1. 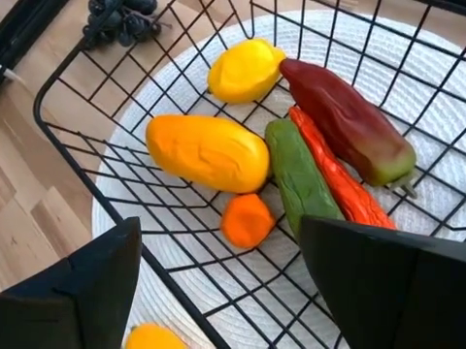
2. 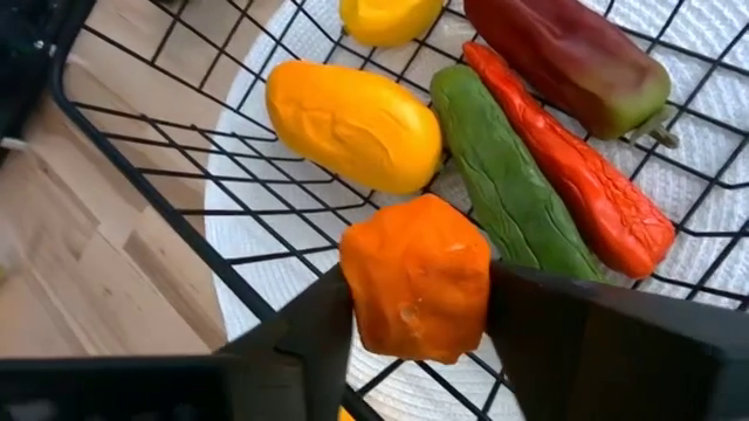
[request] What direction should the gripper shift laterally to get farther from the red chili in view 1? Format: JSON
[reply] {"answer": "left"}
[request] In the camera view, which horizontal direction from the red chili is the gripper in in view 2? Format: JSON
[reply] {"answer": "left"}
